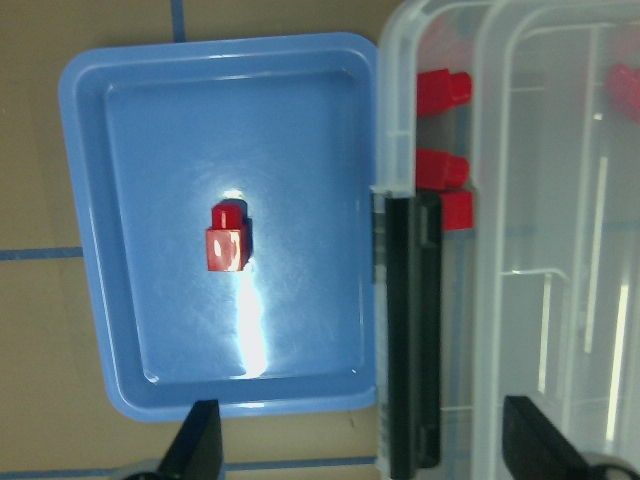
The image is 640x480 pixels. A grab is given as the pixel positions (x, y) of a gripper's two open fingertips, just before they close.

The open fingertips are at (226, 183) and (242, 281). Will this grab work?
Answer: Yes

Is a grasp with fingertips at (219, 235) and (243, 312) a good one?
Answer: No

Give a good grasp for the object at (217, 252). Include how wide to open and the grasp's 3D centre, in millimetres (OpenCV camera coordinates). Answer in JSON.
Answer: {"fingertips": [[199, 234], [261, 233]], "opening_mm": 55, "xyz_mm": [-82, -7, 412]}

